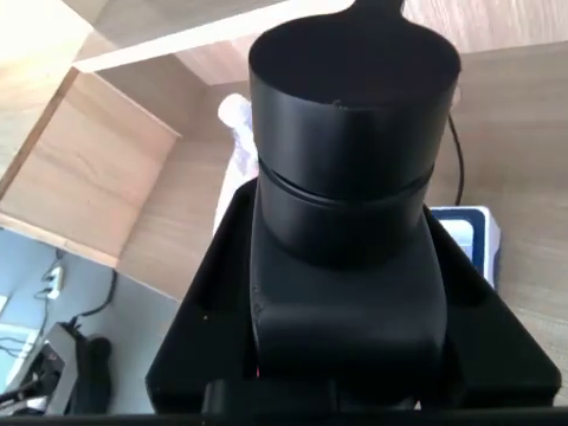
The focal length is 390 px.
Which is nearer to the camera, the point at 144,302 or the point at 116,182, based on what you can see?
the point at 116,182

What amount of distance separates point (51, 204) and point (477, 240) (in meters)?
0.733

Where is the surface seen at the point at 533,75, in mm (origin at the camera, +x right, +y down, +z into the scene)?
(324, -179, 494)

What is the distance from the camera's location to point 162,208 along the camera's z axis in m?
0.835

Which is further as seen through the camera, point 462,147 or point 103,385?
point 103,385

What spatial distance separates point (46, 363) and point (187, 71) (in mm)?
1652

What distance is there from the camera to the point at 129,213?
0.861 meters

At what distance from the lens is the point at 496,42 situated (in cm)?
51.0

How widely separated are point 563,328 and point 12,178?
2.753ft

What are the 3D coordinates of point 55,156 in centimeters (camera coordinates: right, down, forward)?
(-43.2, -10.6, 73.5)

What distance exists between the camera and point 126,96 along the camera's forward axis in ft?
2.634

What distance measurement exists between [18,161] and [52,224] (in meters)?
0.130

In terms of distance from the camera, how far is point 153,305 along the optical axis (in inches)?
68.45

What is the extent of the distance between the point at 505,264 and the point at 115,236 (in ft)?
2.438

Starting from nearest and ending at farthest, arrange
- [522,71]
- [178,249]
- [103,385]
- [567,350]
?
[567,350] → [522,71] → [178,249] → [103,385]

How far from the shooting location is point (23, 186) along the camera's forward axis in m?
0.702

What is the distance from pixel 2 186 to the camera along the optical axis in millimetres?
684

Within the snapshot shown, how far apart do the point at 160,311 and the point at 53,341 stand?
0.537m

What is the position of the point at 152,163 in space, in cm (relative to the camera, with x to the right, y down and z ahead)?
(-29.7, -11.1, 88.2)

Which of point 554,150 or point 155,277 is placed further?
point 155,277

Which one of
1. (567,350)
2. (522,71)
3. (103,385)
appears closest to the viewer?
(567,350)

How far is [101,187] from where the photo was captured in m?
0.809

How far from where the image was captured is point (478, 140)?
502 mm
